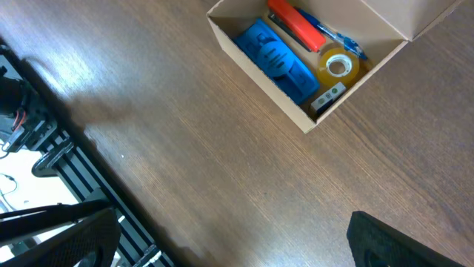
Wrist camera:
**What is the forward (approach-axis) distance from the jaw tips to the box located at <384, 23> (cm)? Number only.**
22.2

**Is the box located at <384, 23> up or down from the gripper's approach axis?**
up

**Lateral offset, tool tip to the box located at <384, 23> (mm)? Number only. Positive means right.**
165

